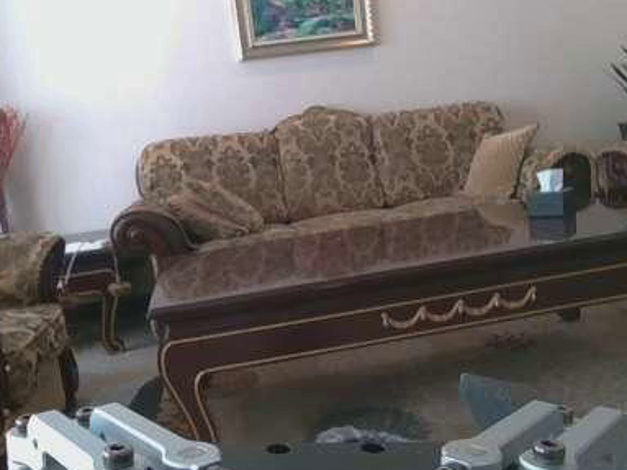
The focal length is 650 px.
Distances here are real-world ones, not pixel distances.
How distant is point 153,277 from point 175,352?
1.68 metres

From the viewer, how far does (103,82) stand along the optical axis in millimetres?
3563

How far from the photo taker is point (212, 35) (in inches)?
143.24

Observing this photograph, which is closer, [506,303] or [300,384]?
[506,303]

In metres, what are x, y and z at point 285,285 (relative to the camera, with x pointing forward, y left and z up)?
(1.697, 0.074, -0.134)

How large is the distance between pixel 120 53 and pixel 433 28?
1.82 metres

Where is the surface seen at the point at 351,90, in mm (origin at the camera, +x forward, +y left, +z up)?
(3827, -219, 849)

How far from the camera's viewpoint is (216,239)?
2973 mm

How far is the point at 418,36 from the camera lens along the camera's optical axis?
151.76 inches

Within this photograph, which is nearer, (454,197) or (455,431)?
(455,431)

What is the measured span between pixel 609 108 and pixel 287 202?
2174 millimetres

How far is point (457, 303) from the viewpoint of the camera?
181.2 cm

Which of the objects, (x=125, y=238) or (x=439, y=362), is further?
(x=125, y=238)

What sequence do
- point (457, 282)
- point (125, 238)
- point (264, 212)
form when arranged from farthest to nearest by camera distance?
point (264, 212) → point (125, 238) → point (457, 282)

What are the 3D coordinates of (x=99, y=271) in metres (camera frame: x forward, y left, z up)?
(2.868, 0.970, -0.163)

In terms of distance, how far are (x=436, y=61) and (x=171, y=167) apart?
170.9 cm

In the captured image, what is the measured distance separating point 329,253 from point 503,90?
2402mm

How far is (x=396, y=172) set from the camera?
3.57 meters

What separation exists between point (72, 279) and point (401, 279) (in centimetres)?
170.8

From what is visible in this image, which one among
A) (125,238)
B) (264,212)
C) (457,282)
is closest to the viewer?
(457,282)

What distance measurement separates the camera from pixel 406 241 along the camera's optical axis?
6.886ft

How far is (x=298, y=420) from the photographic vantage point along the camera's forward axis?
2.06 m

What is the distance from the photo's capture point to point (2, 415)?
151.3cm
